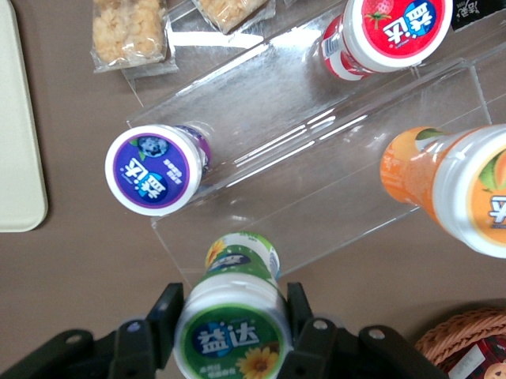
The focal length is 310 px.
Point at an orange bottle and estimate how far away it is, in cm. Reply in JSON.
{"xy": [451, 189], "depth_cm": 12.4}
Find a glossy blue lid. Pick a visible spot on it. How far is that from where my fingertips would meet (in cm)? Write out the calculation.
Where the fingertips would meet: at (237, 294), depth ~ 15.5 cm
Glossy blue lid: at (154, 170), depth ~ 17.8 cm
Forward = object depth - fingertip depth = 17.8 - 15.5 = 2.3 cm
Right of the fingertips ~ -5.0 cm
Down from the fingertips ~ -6.5 cm
Total distance = sqrt(forward**2 + right**2 + down**2) = sqrt(2.3**2 + (-5.0)**2 + (-6.5)**2) = 8.5 cm
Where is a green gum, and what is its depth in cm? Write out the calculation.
Pixel: (232, 332)
Edges: (184, 305), (285, 305)
Size in the image = 285 - 184 = 101 px
Actual size ~ 4.4 cm
Depth = focal length * actual size / size in the image = 310 * 4.4 / 101 = 13.5 cm
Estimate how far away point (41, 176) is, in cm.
34.6
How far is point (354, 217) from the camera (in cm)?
21.1
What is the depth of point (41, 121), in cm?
33.9
